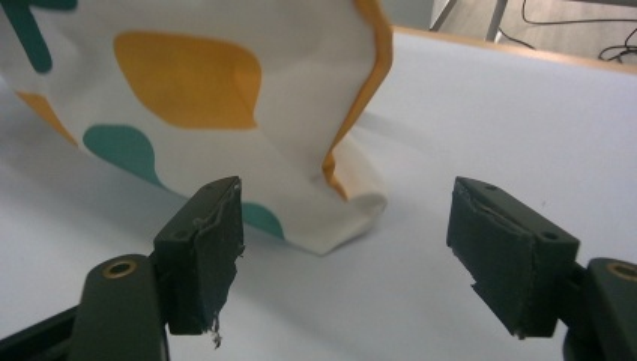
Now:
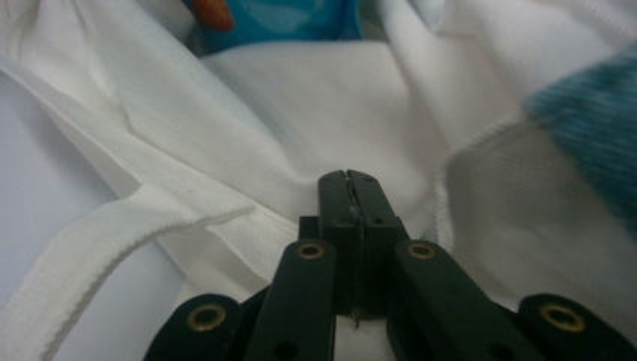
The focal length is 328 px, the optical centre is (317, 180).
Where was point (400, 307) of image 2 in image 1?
on the gripper
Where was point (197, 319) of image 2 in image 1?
on the gripper
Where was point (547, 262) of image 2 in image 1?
[316, 228]
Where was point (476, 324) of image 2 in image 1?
on the gripper
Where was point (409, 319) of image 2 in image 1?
on the gripper
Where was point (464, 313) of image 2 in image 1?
on the gripper
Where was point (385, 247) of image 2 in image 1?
on the gripper
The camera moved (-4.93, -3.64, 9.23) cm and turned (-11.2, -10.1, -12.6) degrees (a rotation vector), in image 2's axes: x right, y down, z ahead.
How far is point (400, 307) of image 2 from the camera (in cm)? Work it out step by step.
In image 1: it moves with the camera, so can't triangulate
Depth by eye ≈ 7.1 cm
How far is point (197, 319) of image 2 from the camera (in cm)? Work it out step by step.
In image 1: it moves with the camera, so can't triangulate
Depth by eye ≈ 5.6 cm
